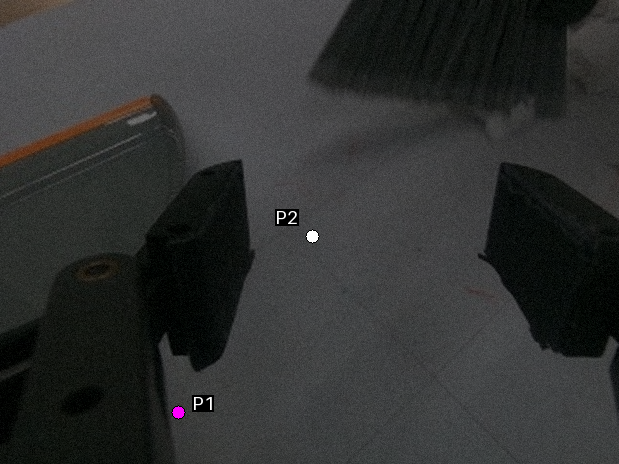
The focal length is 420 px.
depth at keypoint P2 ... 19.8cm.
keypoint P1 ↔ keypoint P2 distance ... 9.1cm.
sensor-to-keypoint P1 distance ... 15.9cm.
